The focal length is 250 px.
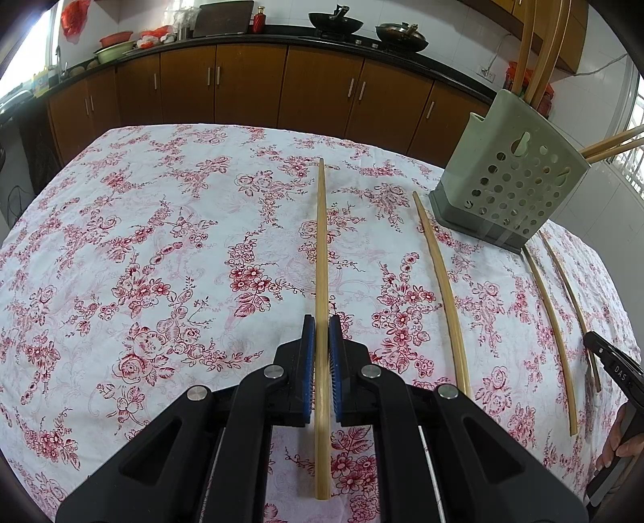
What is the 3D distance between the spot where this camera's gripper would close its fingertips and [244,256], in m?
0.065

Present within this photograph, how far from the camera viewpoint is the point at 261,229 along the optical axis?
0.169 meters

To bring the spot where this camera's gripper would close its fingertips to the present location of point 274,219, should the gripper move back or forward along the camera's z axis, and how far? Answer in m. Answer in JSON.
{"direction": "forward", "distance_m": 0.047}

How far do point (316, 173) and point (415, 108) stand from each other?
4.002 feet

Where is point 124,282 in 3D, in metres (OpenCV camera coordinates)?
(-0.123, 0.013, 0.120)

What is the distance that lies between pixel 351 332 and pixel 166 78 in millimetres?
1598

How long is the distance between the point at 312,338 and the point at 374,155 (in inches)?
9.84

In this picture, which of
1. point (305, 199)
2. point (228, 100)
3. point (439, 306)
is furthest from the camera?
point (228, 100)

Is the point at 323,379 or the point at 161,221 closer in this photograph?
the point at 323,379

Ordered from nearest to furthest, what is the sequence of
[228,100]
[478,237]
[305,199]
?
[305,199]
[478,237]
[228,100]

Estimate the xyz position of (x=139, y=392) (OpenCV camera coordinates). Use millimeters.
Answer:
(-90, 65, 85)

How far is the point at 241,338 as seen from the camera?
0.390ft

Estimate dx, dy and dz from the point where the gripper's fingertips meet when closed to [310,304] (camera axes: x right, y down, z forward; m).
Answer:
(-0.006, -0.010, 0.009)

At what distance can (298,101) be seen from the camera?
3.593 feet

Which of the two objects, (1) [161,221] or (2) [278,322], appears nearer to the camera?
(2) [278,322]

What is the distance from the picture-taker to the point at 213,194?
0.184 m

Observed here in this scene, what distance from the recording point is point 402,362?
0.412 ft

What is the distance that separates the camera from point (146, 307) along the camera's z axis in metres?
0.114

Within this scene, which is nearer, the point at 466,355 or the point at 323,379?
the point at 323,379

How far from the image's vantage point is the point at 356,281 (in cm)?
15.6

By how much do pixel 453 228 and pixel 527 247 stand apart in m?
0.143

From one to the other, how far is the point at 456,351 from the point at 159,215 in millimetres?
229

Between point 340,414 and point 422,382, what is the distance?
0.252ft

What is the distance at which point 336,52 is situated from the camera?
880 millimetres

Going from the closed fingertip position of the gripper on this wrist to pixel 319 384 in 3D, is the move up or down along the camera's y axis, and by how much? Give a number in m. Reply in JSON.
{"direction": "down", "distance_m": 0.024}

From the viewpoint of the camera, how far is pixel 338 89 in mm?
1036

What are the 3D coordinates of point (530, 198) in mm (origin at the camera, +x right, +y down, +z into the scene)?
(201, -61, 170)
